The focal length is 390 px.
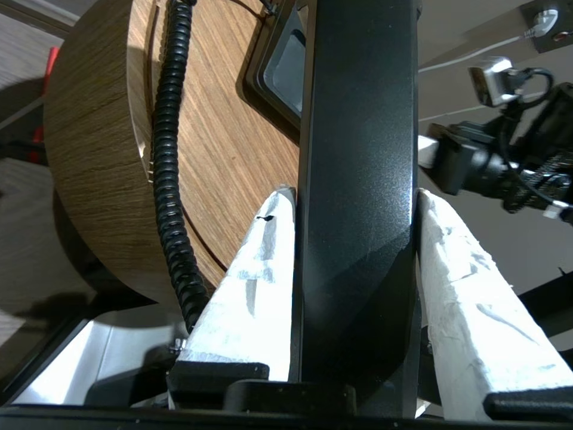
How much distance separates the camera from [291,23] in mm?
325

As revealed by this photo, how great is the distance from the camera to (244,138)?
13.02 inches

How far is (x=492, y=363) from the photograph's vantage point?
2.25 inches

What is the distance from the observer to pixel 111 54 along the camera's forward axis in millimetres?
270

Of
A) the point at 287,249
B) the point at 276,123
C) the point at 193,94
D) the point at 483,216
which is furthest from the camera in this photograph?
the point at 483,216

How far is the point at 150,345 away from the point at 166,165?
41.5cm

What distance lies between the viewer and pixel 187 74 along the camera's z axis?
298 mm

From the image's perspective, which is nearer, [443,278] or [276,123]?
[443,278]

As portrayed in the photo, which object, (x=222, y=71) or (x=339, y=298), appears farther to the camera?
(x=222, y=71)

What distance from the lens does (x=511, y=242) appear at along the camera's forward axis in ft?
2.923

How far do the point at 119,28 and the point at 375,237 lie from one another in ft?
0.818

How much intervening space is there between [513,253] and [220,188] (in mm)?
823

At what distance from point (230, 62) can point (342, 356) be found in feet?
0.930

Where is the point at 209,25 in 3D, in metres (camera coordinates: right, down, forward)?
(-0.059, -0.149, 0.315)

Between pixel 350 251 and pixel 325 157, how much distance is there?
0.98 inches

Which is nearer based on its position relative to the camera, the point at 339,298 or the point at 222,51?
the point at 339,298

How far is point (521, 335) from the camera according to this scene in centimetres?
6.1

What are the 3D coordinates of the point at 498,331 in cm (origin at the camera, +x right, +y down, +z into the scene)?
(3.5, 1.9, 6.2)

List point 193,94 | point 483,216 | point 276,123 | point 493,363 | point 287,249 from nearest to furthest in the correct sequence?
point 493,363
point 287,249
point 193,94
point 276,123
point 483,216

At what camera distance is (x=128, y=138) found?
10.30 inches

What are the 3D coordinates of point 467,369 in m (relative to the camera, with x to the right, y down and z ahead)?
(0.029, 0.025, 0.060)

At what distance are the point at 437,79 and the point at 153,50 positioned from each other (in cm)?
79.9

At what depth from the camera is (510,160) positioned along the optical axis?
36.5 centimetres
